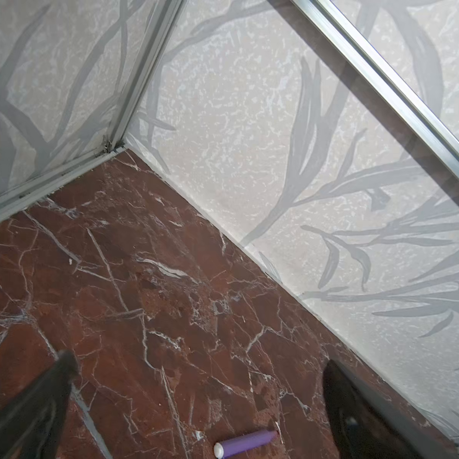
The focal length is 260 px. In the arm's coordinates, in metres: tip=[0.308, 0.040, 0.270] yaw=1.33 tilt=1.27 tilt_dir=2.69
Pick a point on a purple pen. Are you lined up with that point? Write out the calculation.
Purple pen: pixel (241, 443)
Where the gripper would land if lowered straight down: (45, 444)
Error right in the image ≈ 0.244 m
Error up in the image ≈ 0.008 m
Image right, in the arm's axes = (cos(yaw), sin(yaw)) = (cos(1.33), sin(1.33)) = (0.238, 0.971)
Image up, in the arm's axes = (-sin(yaw), cos(yaw)) = (-0.971, 0.238)
Move = error right * image right + error up * image up = 0.244 * (0.238, 0.971) + 0.008 * (-0.971, 0.238) = (0.050, 0.239) m
Goal = tip + move = (0.308, 0.040) + (0.050, 0.239) = (0.358, 0.279) m
Distance to move = sqrt(0.050^2 + 0.239^2) = 0.244 m
Lined up (within 0.02 m)? 0.244 >= 0.02, so no
